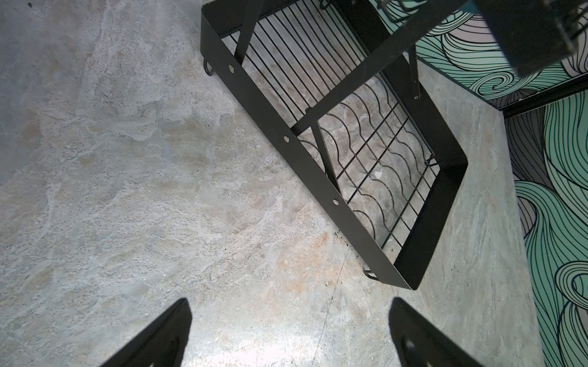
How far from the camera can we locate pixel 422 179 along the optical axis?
1.398 ft

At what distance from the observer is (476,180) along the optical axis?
52.6cm

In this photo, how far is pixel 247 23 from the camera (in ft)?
0.601

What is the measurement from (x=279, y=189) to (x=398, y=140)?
0.266 meters

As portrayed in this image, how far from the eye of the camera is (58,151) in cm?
20.0

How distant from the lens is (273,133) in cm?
25.1

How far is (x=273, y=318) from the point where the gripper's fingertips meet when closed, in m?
0.195

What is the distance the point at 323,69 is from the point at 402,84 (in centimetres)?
15.4

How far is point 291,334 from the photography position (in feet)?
0.870

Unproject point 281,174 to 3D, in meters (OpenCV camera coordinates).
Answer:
(-0.013, -0.018, 0.296)

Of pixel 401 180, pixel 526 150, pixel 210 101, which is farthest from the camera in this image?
pixel 526 150

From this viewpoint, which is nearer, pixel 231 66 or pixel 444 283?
pixel 231 66

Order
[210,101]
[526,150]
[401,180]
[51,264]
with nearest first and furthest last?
[51,264], [210,101], [401,180], [526,150]

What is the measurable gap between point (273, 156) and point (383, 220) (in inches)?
8.72

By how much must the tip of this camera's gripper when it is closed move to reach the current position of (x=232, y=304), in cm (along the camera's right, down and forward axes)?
(-6.7, 7.7, 14.8)

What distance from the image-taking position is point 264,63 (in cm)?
30.9

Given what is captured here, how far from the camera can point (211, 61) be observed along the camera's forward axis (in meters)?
0.246

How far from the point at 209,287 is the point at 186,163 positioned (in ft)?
0.450

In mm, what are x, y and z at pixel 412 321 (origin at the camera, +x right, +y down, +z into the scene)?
(45, 47, 77)

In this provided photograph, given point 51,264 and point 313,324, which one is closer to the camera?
point 51,264

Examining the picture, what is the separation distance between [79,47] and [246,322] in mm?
341

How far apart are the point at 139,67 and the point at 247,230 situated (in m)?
0.221

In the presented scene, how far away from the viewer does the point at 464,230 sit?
1.531ft

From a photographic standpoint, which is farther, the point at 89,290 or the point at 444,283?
the point at 444,283

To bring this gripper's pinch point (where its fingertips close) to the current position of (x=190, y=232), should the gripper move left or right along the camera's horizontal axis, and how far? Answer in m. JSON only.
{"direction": "left", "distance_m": 0.113}

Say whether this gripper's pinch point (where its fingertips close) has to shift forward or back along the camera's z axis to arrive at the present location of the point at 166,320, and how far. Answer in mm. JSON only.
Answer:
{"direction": "back", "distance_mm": 17}

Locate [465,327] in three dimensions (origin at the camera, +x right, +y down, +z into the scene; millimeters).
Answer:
(352, 261, 413)
